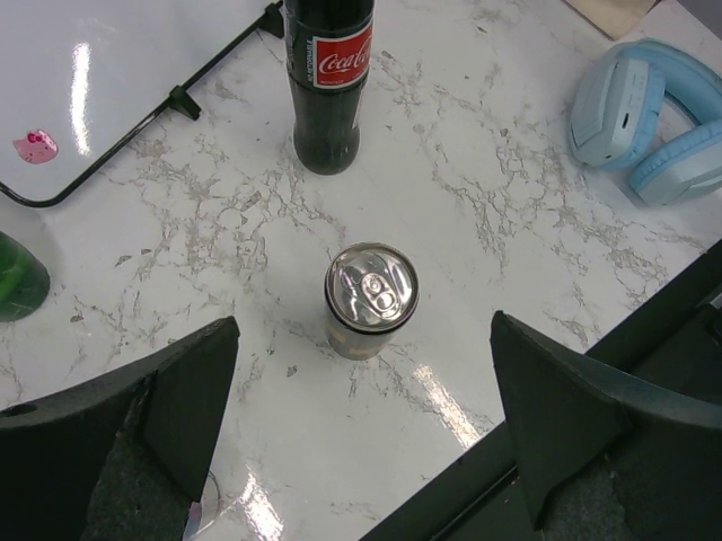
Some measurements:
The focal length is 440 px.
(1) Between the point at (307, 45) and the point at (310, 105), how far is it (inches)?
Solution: 2.3 in.
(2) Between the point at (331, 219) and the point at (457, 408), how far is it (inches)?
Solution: 8.2 in.
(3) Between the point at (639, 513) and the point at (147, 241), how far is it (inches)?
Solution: 16.5 in.
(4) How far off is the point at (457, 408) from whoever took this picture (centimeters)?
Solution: 38.2 cm.
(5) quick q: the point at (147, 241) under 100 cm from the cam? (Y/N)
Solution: Y.
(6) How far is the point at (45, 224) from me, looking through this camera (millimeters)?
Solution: 400 mm.
